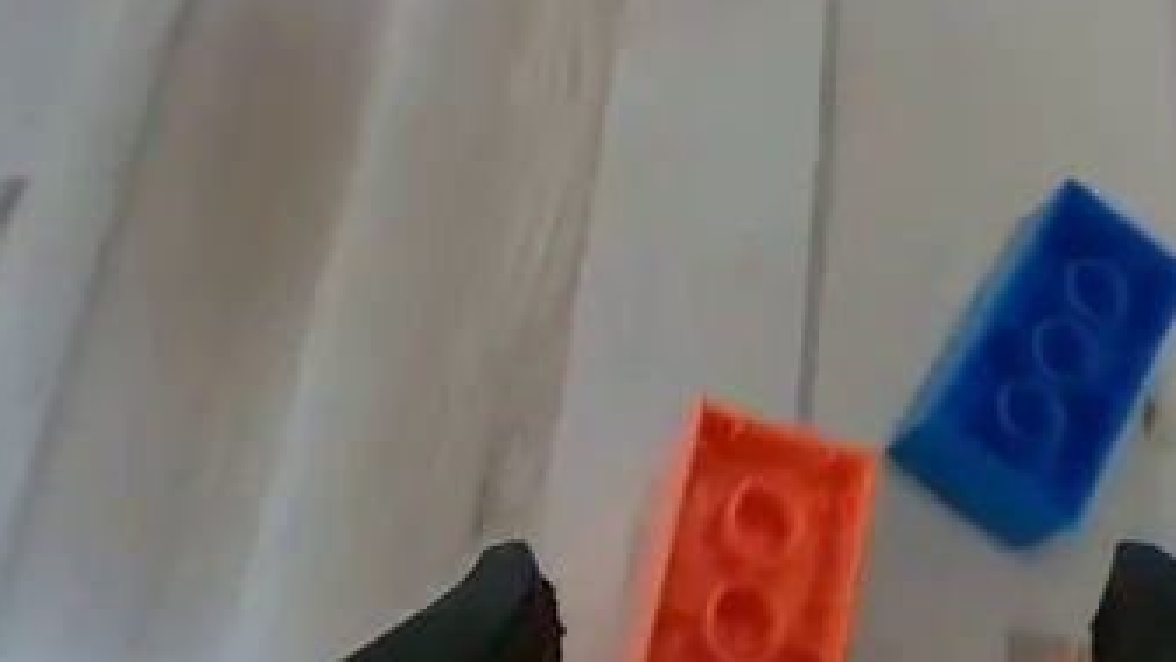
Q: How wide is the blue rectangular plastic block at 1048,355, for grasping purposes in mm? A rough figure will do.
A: 36 millimetres
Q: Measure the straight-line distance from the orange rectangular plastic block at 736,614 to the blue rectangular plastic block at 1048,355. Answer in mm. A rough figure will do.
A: 81 millimetres
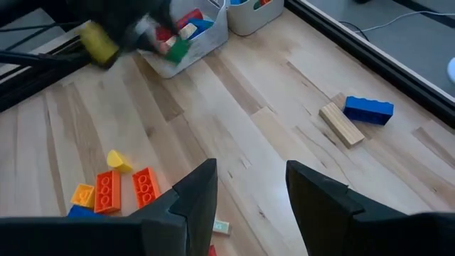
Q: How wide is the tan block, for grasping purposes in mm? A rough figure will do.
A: 28 millimetres
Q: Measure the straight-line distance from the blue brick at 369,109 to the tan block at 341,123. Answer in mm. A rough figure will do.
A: 42 millimetres
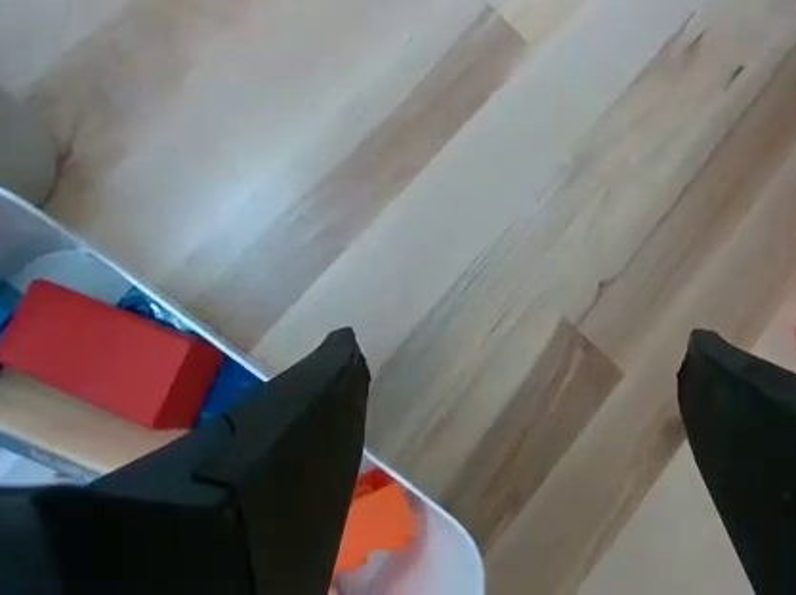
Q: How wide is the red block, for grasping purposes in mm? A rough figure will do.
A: 31 millimetres
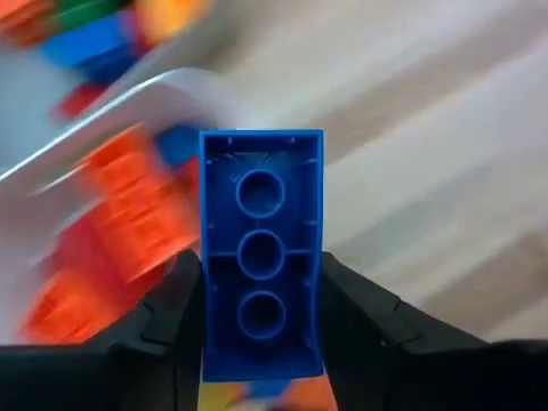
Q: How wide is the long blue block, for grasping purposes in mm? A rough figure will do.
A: 30 millimetres
